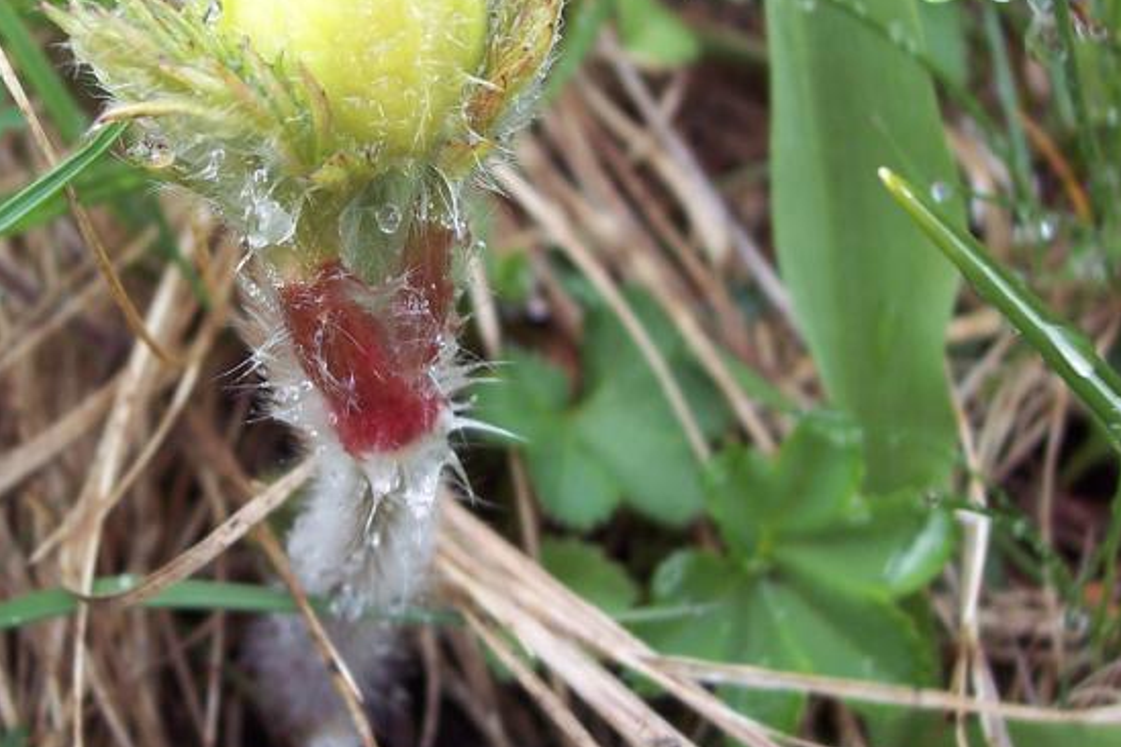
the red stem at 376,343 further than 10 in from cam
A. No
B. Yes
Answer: A.
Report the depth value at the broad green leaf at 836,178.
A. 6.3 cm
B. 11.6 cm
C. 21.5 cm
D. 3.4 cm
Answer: C.
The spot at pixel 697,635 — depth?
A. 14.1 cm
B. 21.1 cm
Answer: B.
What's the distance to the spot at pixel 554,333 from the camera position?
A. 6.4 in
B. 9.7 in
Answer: B.
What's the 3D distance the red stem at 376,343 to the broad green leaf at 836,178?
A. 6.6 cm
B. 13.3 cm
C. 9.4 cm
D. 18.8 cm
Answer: A.
